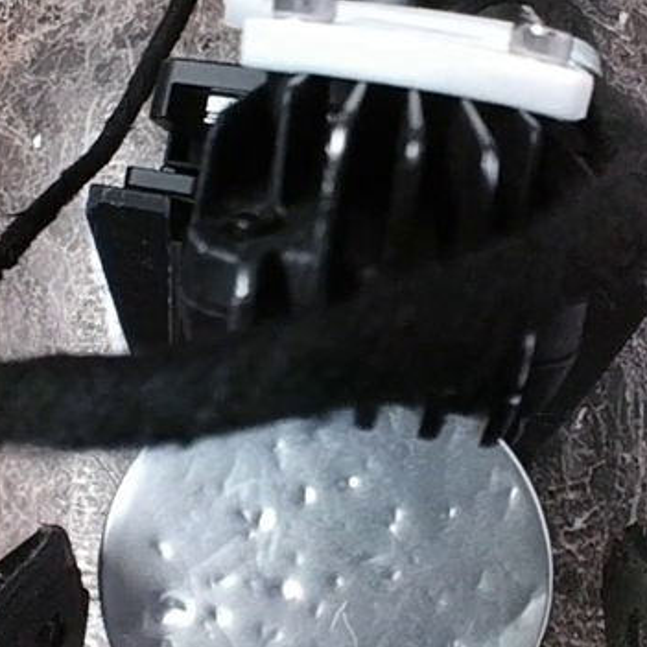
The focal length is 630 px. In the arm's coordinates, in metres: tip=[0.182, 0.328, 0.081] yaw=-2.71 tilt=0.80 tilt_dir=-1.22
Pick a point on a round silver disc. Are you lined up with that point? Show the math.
Round silver disc: at (332, 553)
Going straight down, the gripper lands at: (341, 564)
Offset right in the image: about -0.001 m
Offset up in the image: about 0.002 m
Image right, in the arm's axes = (cos(yaw), sin(yaw)) = (cos(-2.71), sin(-2.71)) = (-0.908, -0.418)
Image up, in the arm's axes = (-sin(yaw), cos(yaw)) = (0.418, -0.908)
Move = offset right * image right + offset up * image up = -0.001 * (-0.908, -0.418) + 0.002 * (0.418, -0.908) = (0.002, -0.001) m
New position = tip + move = (0.182, 0.328) + (0.002, -0.001) = (0.184, 0.327) m
Length of the move = sqrt(0.002^2 + (-0.001)^2) = 0.002 m
Lined up (within 0.02 m)? 0.002 < 0.02, so yes
